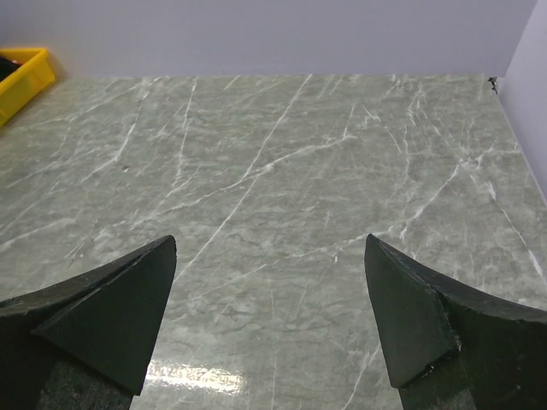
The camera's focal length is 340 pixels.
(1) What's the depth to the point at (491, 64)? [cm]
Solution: It's 61.5 cm away.
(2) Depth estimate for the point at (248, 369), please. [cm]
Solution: Estimated at 33.1 cm.
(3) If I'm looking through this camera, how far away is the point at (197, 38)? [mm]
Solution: I'd say 662 mm.
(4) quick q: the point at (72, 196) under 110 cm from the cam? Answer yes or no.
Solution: Yes
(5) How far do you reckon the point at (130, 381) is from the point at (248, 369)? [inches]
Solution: Looks like 9.9 in.
